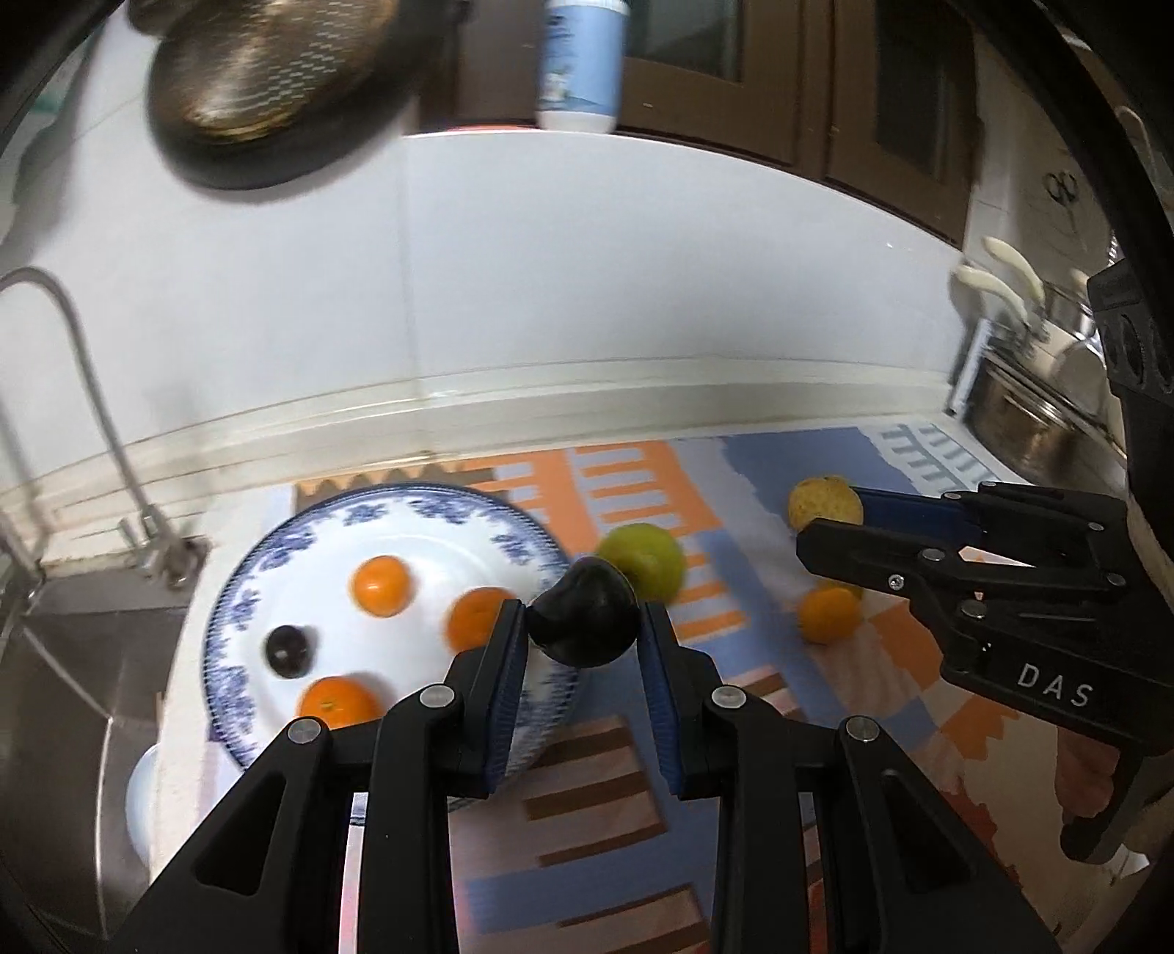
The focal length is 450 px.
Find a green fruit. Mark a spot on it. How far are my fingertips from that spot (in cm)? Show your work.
Where the fingertips would meet: at (580, 616), depth ≈ 13.1 cm
Green fruit: at (642, 551), depth ≈ 21.7 cm
Ahead = object depth - fingertip depth = 21.7 - 13.1 = 8.6 cm
Right of the fingertips ≈ 3.0 cm
Down from the fingertips ≈ -0.9 cm
Straight-line distance = √(ahead² + right² + down²) = √(8.6² + 3.0² + (-0.9)²) = 9.2 cm
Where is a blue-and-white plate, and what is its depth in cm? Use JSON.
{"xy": [458, 538], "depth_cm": 26.7}
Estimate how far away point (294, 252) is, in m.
0.228
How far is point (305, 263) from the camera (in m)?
0.237
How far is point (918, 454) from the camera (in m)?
0.400
